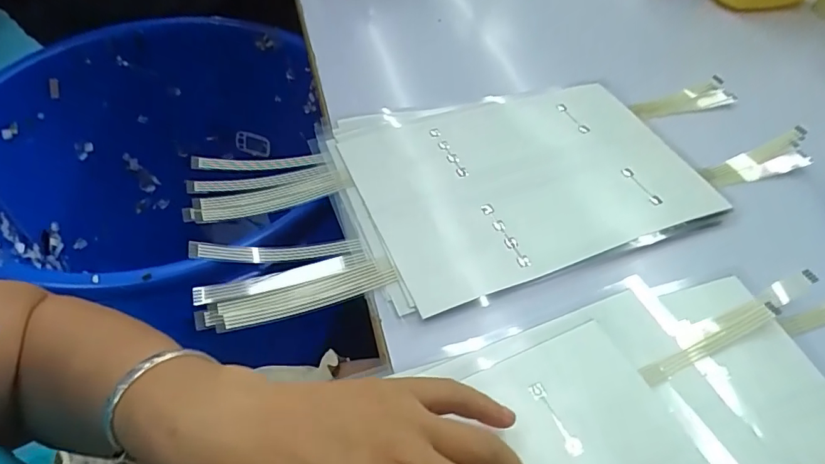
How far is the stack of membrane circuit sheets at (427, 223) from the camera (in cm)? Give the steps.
Edge pixels: (189, 256), (707, 181)
True size: about 37.9 cm
Size in pixels = sqrt((707 - 189)^2 + (256 - 181)^2) = 523 px
Focal length: about 490 px
Distance = focal length * true size / size in pixels = 490 * 37.9 / 523 = 35.5 cm
